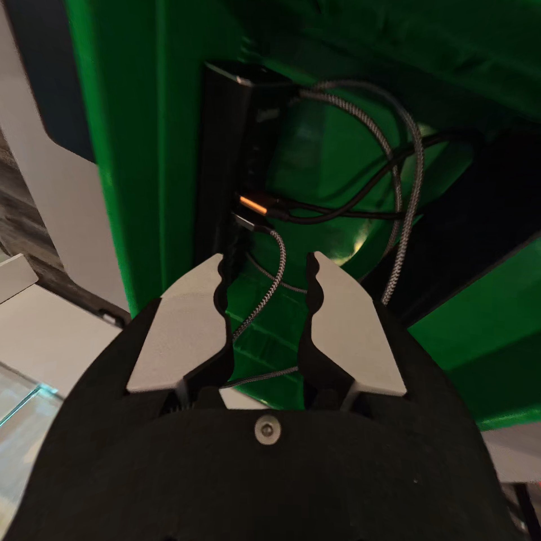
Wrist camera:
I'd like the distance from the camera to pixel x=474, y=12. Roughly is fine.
2 in
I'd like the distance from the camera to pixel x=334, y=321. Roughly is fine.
3 in
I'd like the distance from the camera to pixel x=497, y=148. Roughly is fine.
4 in
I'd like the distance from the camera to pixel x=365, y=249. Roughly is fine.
7 in
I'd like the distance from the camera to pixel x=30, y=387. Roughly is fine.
78 in
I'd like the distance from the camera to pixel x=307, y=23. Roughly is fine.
4 in
